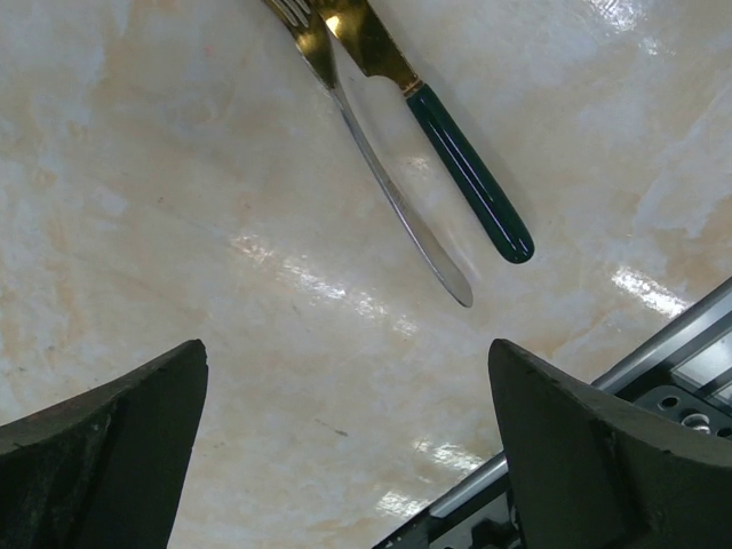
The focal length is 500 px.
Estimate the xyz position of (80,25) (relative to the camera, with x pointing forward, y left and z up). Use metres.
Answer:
(0.169, 0.099, 0.086)

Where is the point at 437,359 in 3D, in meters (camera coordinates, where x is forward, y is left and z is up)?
(0.250, -0.036, -0.043)

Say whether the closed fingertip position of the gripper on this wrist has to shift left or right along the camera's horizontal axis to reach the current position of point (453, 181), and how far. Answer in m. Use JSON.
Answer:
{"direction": "right", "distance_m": 0.040}

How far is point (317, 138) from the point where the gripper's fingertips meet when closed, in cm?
8.4

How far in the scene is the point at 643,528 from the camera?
69mm

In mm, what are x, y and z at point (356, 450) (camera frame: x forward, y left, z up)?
(296, 6, -105)

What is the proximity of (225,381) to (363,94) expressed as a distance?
17.0 centimetres

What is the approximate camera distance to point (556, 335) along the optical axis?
0.237m

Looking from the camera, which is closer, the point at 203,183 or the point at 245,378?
the point at 203,183

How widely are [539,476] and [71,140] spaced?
20.1cm

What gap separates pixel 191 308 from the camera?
0.239 metres

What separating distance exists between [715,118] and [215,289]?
0.213 meters

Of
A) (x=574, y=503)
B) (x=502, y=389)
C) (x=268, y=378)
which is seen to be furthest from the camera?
(x=268, y=378)

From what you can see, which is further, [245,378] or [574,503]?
[245,378]

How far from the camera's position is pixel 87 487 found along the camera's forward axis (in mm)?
80

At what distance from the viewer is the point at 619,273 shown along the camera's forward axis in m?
0.215

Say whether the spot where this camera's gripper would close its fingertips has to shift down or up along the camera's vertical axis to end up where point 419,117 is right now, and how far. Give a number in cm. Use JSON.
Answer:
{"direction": "up", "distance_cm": 7.7}

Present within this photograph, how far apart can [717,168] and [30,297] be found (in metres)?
0.308

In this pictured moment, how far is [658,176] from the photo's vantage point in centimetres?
18.9

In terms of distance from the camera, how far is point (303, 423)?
11.20 inches

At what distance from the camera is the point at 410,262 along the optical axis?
218mm

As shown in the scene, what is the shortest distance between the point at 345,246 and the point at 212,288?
0.069m

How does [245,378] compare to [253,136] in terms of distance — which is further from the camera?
[245,378]

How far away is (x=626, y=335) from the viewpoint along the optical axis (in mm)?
235

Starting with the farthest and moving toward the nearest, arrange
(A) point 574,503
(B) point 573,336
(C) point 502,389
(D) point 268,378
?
1. (D) point 268,378
2. (B) point 573,336
3. (C) point 502,389
4. (A) point 574,503

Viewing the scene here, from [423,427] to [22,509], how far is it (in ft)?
0.778

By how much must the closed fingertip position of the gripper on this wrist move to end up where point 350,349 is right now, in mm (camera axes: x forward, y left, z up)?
(100, 2, -16)
